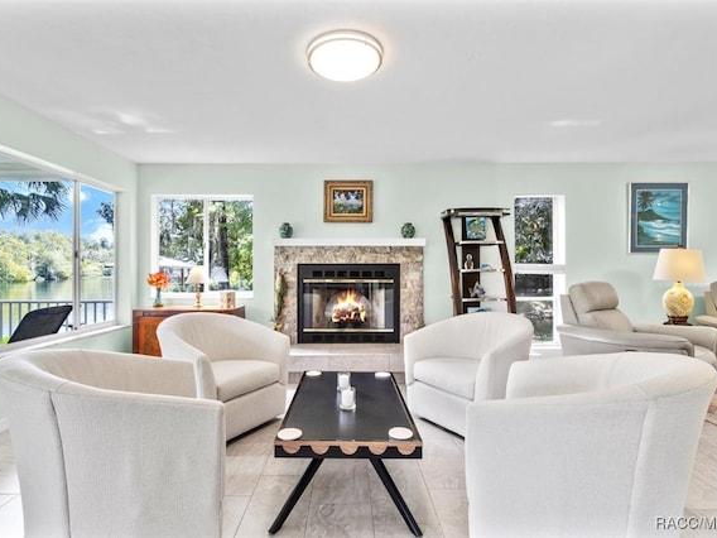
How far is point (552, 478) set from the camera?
1.31 metres

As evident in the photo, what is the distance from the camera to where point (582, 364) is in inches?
68.6

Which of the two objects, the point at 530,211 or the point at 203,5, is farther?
the point at 530,211

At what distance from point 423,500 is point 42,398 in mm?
1667

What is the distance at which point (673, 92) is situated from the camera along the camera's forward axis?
278 cm

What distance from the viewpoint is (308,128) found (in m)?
3.36

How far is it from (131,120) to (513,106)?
301cm

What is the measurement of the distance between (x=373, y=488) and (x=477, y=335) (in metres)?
1.50

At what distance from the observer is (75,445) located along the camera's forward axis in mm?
1229

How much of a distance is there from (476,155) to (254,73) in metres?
2.70

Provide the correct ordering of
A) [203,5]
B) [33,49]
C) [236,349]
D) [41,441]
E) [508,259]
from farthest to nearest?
[508,259] > [236,349] > [33,49] > [203,5] > [41,441]

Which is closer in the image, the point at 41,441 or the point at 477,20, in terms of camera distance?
the point at 41,441

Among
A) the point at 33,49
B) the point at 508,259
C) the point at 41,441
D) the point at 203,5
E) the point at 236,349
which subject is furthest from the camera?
the point at 508,259

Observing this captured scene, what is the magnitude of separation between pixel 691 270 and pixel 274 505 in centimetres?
455

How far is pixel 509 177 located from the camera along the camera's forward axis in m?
4.64

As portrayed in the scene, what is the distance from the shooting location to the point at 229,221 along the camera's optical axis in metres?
4.67

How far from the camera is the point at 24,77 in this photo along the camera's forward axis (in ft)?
7.95

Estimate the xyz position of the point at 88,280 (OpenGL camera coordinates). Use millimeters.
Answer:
(-2724, -122, -3855)

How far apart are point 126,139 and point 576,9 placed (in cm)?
363

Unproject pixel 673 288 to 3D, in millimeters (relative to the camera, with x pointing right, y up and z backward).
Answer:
(3397, -212, -4353)

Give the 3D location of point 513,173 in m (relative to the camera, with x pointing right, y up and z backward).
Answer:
(1.80, 1.11, -4.64)

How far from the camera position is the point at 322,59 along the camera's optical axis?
2094mm
